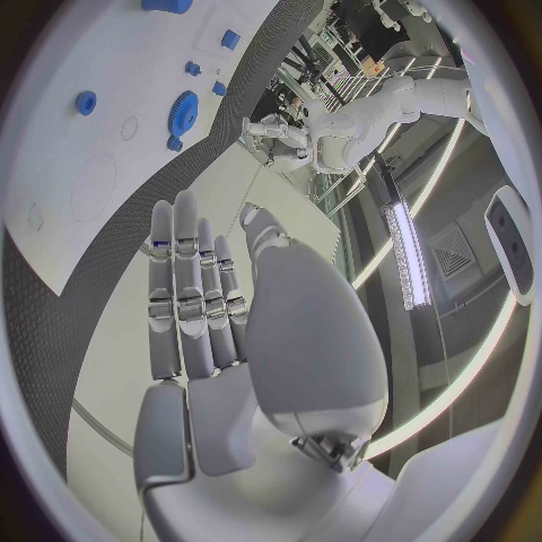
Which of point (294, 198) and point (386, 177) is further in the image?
point (294, 198)

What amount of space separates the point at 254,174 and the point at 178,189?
985 mm

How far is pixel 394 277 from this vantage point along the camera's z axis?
187.0 centimetres

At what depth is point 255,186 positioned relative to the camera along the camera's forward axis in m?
1.23

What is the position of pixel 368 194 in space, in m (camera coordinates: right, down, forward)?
(2.153, -1.288, 2.665)

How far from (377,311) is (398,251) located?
2.01 metres

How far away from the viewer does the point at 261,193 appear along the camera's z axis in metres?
1.25

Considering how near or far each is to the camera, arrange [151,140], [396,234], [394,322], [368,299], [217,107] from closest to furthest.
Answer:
[151,140]
[217,107]
[396,234]
[394,322]
[368,299]

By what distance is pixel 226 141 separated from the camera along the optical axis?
0.52 metres

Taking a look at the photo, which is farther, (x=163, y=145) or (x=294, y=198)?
(x=294, y=198)

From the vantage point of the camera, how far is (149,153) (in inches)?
6.31

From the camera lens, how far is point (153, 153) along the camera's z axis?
0.553 ft

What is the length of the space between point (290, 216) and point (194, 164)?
3.491 ft

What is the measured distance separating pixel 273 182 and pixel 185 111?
1.19 m

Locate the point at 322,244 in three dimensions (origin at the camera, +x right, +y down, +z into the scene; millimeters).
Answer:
(558, -212, 1464)

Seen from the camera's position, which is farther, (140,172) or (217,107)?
(217,107)

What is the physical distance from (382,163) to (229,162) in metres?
1.08

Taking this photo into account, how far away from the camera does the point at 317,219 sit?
1.40 m

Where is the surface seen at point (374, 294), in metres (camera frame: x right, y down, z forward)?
(1.771, 0.303, 2.149)

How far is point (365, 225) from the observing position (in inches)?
102.44

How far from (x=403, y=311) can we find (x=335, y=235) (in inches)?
55.76

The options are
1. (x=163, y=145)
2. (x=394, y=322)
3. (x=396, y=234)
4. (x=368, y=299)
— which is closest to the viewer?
(x=163, y=145)

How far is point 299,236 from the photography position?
1388 millimetres
